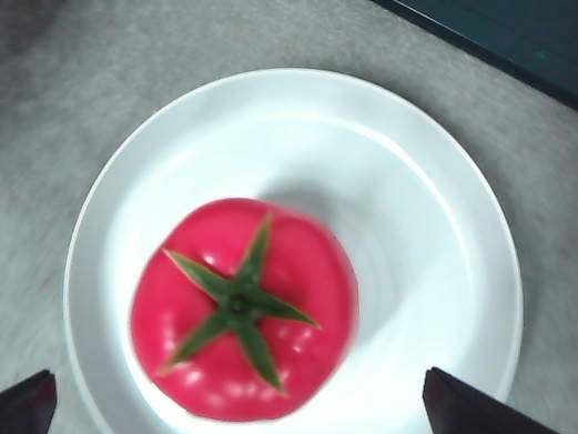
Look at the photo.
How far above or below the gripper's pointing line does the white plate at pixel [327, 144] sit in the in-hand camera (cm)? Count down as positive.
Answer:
-4.3
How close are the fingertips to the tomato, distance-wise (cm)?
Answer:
2.9
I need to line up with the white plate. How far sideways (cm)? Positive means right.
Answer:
3.7
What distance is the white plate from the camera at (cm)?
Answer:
21.3
